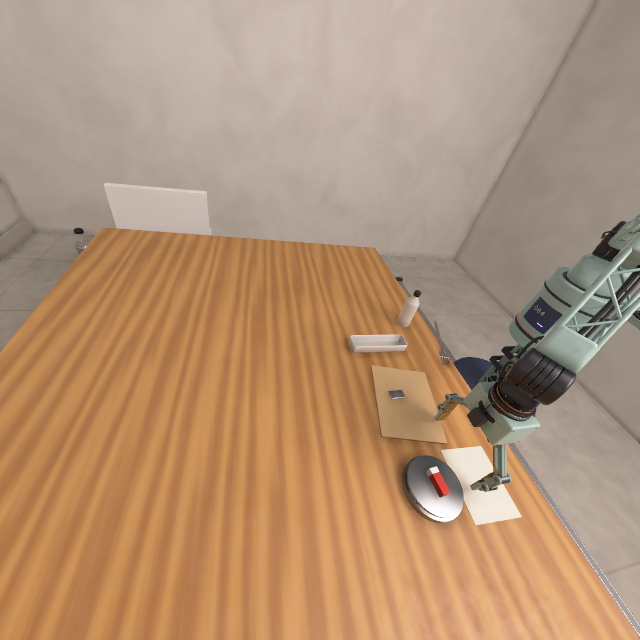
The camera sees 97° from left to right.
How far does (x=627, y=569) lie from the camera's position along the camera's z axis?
4.318ft

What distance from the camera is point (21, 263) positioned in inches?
83.38

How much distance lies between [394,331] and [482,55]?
8.426ft

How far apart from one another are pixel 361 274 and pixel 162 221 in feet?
3.652

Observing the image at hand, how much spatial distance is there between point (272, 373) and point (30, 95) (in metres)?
2.646

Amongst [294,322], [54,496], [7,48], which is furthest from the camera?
[7,48]

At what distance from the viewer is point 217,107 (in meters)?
2.125

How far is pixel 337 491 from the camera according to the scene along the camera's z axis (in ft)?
2.229

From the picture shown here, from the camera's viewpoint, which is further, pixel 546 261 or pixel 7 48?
pixel 546 261

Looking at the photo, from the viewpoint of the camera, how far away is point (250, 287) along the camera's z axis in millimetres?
1216

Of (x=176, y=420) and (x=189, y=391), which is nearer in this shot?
(x=176, y=420)

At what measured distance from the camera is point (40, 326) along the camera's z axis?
87.7cm

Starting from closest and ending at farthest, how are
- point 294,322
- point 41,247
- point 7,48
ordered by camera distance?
point 294,322 < point 7,48 < point 41,247

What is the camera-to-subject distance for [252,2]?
5.933ft

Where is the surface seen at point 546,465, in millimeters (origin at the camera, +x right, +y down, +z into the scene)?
(1319, 847, 1645)

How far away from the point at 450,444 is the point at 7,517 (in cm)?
102.2

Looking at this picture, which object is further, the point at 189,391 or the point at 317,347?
the point at 317,347

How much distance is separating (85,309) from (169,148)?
6.168 feet

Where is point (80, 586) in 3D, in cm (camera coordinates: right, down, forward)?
(-41.8, 46.5, 49.3)

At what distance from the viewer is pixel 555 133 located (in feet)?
7.889

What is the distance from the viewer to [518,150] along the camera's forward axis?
2727 mm

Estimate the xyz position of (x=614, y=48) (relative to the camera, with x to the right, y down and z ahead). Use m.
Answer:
(2.109, -1.944, 2.023)

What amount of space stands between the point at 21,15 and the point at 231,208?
1545 millimetres
